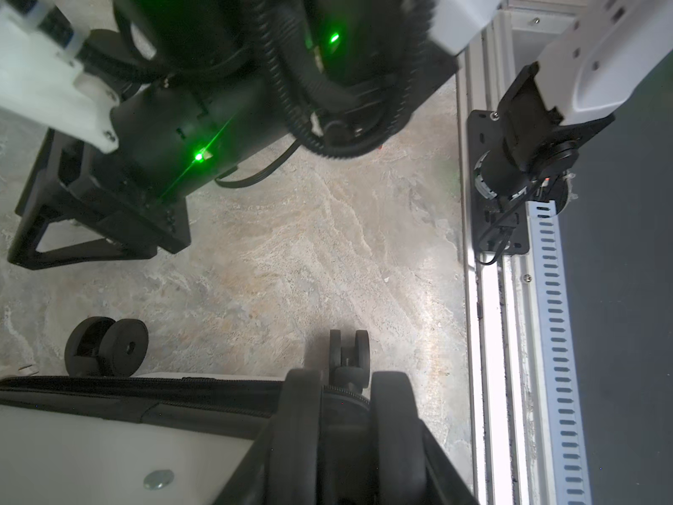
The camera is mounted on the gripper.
distance camera the point at column 70, row 46
[centimetres]
11.9 cm

Given the point at column 601, row 251 and the point at column 492, row 467, return the one farther from the camera.
the point at column 601, row 251

In this picture, how far from the camera is the point at column 295, row 213, in centimetres?
37.4 cm

Please determine whether the point at column 115, row 163 is closer to the camera than the point at column 414, row 279. Answer yes or no.
yes

Give me the range from the camera to the point at column 506, row 385. [centimetres]
32.3 cm

I'd like to know the distance between the point at column 492, row 467 and the point at column 295, row 213. [centimetres]
36.0 cm

